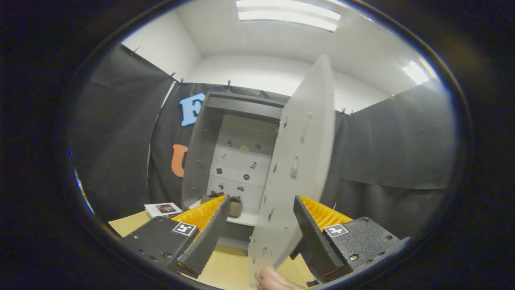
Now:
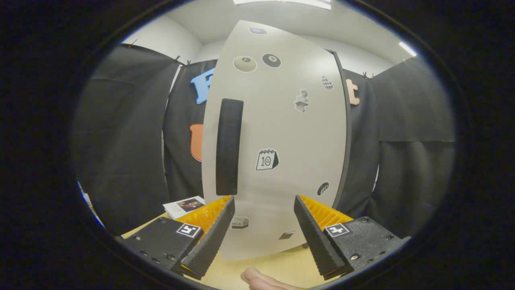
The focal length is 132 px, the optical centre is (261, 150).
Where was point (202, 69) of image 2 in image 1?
[191, 92]
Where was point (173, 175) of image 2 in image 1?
[154, 182]
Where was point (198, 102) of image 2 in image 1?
[182, 124]
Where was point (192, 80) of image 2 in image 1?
[181, 102]
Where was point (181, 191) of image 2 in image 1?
[160, 196]
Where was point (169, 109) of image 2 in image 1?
[159, 124]
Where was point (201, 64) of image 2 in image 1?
[192, 85]
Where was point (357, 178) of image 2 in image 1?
hidden
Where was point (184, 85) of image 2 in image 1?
[174, 104]
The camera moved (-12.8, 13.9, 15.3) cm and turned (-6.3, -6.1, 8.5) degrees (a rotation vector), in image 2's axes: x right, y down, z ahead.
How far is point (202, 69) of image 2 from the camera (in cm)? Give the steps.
Same point in image 1: (191, 92)
Lens distortion: too large to triangulate
Estimated depth ≈ 81.8 cm
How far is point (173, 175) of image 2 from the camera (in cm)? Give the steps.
Same point in image 1: (154, 182)
Lens distortion: too large to triangulate
Estimated depth ≈ 86.4 cm
